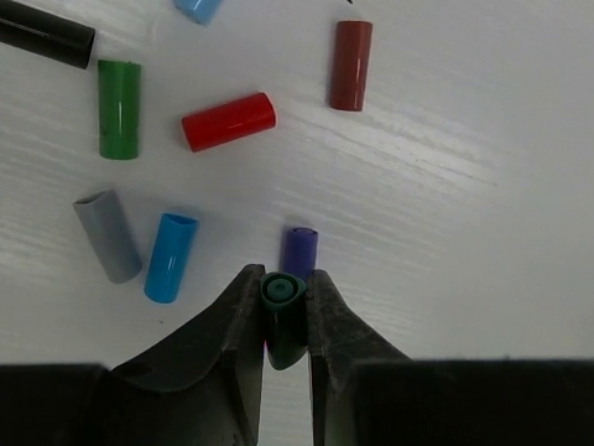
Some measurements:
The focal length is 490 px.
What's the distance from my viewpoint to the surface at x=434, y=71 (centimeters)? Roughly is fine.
About 19 centimeters.
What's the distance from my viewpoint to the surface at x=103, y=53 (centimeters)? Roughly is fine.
About 15 centimeters.
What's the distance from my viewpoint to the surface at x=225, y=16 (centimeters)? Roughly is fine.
About 16 centimeters.
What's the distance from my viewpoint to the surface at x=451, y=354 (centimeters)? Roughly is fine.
About 23 centimeters.
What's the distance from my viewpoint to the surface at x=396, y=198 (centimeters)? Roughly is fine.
About 20 centimeters.
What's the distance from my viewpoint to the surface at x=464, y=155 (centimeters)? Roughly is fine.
About 20 centimeters.
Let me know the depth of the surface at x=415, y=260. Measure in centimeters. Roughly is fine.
About 21 centimeters.
